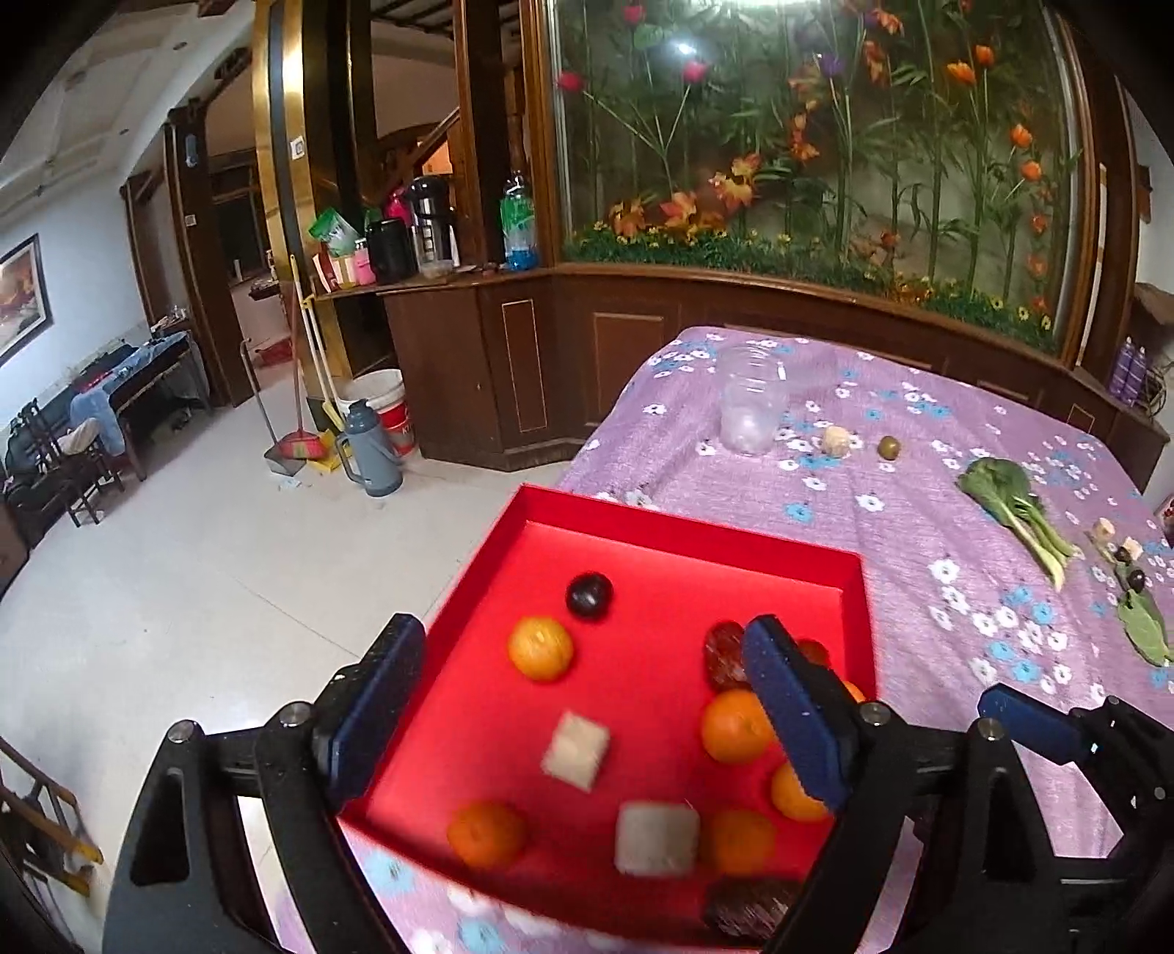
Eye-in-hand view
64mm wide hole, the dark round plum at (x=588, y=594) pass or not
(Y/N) Y
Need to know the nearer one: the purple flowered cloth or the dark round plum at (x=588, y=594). the dark round plum
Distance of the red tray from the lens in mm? 200mm
